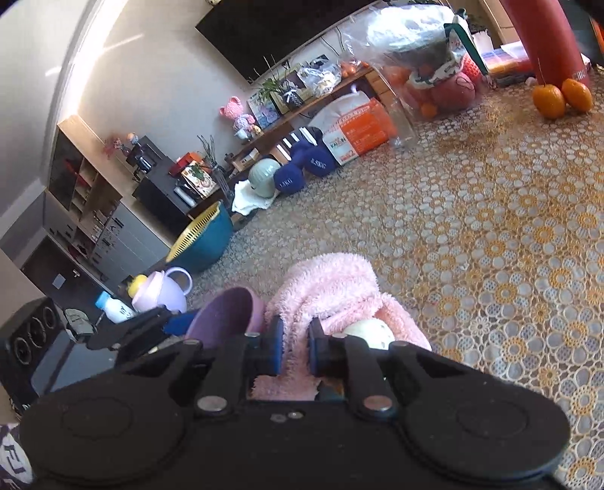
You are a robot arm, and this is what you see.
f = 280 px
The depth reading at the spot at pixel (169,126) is 7.5 ft.
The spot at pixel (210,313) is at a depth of 0.7 ft.
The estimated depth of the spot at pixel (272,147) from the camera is 6.6 ft.
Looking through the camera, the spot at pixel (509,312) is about 0.5 ft away.
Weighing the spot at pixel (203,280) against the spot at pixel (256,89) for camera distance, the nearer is the spot at pixel (203,280).
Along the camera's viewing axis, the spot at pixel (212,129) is 7.4 ft out.
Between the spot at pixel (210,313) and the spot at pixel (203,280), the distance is 1.3 ft.
